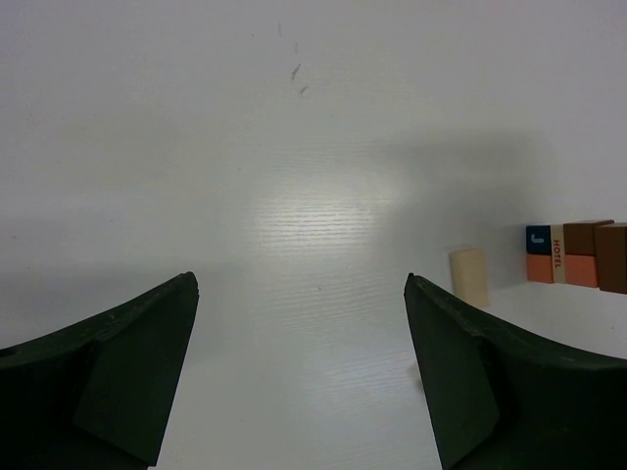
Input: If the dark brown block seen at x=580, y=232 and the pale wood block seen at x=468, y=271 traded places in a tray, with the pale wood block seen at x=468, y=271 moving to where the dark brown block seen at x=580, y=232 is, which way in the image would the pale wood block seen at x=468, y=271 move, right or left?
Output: Right
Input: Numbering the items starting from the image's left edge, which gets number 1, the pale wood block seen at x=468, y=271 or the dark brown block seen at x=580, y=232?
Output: The pale wood block
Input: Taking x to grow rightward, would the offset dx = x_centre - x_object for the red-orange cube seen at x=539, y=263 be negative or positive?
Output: Negative
